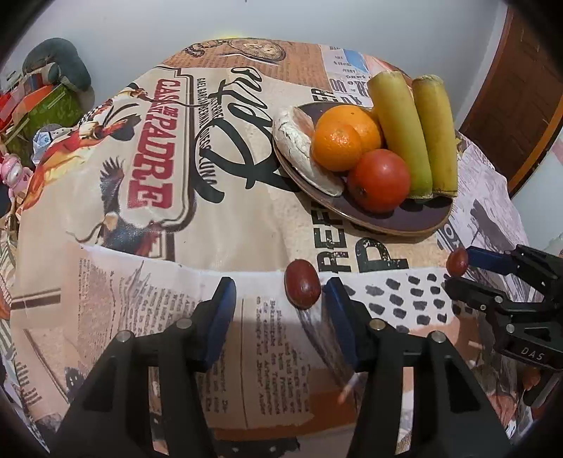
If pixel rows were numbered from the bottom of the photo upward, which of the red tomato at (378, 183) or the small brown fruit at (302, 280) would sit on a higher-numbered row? the red tomato
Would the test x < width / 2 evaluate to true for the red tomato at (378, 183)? no
